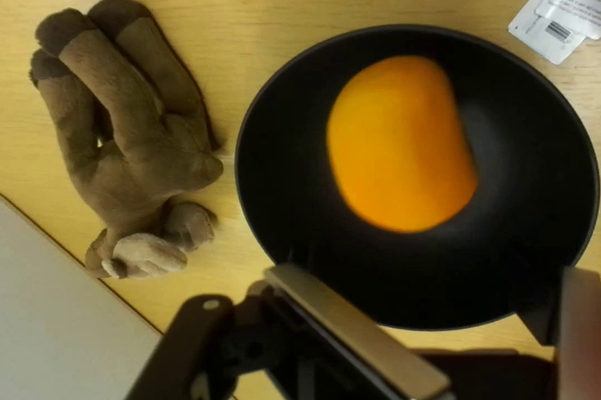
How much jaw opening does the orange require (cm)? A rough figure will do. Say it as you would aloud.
six centimetres
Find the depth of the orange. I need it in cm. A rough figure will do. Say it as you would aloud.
sixteen centimetres
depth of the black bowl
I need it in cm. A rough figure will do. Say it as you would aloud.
twenty-one centimetres
